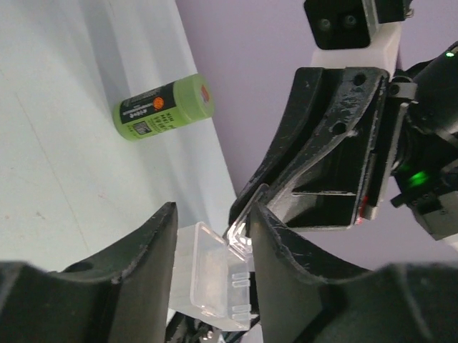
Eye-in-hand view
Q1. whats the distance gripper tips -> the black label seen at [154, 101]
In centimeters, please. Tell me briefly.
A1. 21.7 cm.

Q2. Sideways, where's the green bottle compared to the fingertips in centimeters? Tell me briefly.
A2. Maybe 4.4 cm left.

